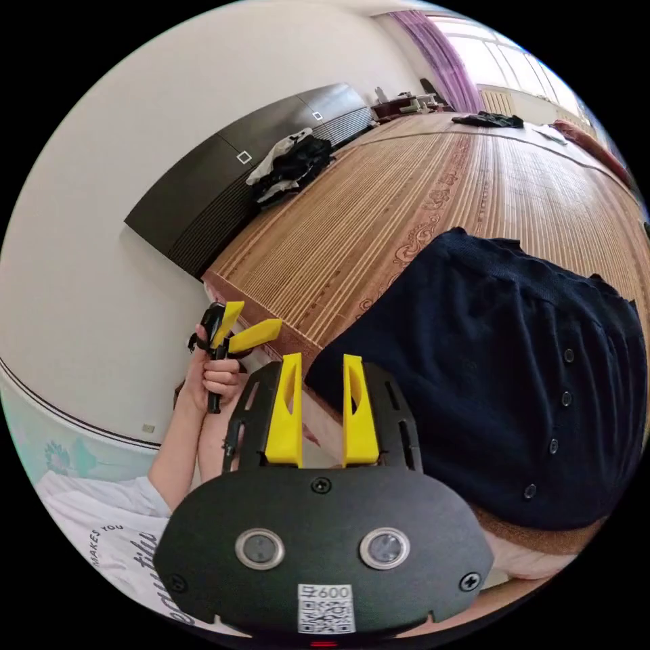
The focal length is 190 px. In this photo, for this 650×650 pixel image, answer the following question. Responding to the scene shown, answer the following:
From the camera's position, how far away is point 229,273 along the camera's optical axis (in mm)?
712

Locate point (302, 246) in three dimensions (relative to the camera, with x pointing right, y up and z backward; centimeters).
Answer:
(-6.5, 25.2, -51.7)

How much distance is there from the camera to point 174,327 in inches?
47.04

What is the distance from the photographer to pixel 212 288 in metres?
0.746

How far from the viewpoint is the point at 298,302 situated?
1.311 ft

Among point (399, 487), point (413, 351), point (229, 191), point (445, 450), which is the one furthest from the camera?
point (229, 191)

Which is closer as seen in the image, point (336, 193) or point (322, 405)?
point (322, 405)

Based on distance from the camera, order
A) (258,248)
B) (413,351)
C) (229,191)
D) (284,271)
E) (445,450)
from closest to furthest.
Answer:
1. (445,450)
2. (413,351)
3. (284,271)
4. (258,248)
5. (229,191)

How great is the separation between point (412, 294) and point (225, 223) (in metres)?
1.324

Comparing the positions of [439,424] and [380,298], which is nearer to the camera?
[439,424]

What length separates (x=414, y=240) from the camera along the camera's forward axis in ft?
1.080

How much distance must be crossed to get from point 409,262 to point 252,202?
131.1 cm

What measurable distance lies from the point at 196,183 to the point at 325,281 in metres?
1.269

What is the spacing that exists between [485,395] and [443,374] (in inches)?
2.26

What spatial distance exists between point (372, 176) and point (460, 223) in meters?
0.455

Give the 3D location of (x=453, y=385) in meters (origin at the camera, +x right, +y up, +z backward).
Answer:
(0.147, -0.058, -0.186)

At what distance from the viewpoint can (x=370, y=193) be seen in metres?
0.499

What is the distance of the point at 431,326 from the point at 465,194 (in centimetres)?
39.4

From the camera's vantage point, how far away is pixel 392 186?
0.463 meters

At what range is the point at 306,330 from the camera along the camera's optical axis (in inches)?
13.68

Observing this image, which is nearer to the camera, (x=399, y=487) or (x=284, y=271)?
(x=399, y=487)

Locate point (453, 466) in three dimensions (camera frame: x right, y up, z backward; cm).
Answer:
(13.9, -14.2, -14.9)

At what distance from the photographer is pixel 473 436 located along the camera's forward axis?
5.99 inches
